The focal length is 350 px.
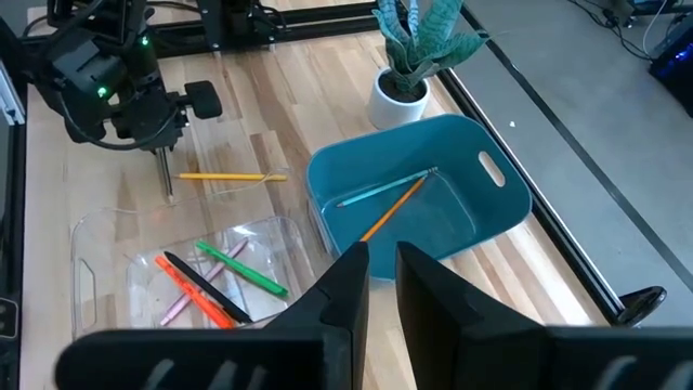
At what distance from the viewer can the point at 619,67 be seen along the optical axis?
2.425 metres

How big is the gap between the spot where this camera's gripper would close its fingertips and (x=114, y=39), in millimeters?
393

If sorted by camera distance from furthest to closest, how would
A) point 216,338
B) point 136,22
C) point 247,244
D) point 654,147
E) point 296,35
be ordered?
1. point 654,147
2. point 296,35
3. point 247,244
4. point 136,22
5. point 216,338

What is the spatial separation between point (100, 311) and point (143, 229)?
0.113 metres

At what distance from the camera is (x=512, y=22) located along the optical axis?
2.513 meters

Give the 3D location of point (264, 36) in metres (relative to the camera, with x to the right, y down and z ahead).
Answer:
(-0.179, -0.322, 0.704)

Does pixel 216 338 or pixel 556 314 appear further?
pixel 556 314

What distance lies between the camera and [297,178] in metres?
0.563

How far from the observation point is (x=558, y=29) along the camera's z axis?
255.1 centimetres

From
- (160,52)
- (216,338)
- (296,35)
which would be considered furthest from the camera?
(296,35)

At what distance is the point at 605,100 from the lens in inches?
87.34

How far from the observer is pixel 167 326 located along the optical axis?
1.407 feet

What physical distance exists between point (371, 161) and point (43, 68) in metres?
0.379

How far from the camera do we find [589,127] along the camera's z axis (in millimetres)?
2065

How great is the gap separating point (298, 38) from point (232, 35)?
0.438ft

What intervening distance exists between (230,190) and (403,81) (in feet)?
1.081

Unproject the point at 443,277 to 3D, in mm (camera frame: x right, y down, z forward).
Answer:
(20, 18, 79)

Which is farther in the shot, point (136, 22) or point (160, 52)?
point (160, 52)

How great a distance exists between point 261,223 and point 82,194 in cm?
25.5

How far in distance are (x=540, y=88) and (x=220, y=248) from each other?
2288mm

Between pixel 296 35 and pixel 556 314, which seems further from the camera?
pixel 296 35

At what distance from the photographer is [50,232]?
0.462m

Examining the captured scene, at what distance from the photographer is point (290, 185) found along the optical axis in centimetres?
55.4

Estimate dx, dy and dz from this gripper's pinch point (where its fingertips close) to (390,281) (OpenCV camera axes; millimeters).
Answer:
(37, 90, 343)

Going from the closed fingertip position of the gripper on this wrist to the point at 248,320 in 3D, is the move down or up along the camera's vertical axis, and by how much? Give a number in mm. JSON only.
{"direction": "down", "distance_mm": 138}

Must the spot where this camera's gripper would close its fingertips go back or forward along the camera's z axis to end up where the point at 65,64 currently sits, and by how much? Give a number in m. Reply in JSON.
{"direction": "forward", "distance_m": 0.214}

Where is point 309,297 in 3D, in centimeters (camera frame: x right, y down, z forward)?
(-0.9, 2.0, 7.0)
